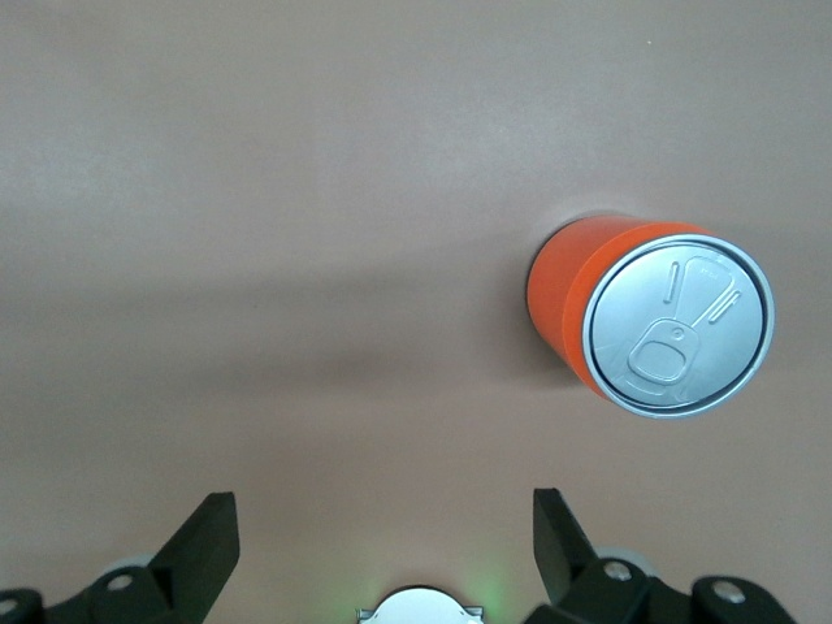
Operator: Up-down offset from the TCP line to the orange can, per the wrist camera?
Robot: up by 3.0 centimetres
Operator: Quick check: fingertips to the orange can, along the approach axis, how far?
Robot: roughly 30.2 centimetres
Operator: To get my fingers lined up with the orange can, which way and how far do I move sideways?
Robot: right by 23.3 centimetres
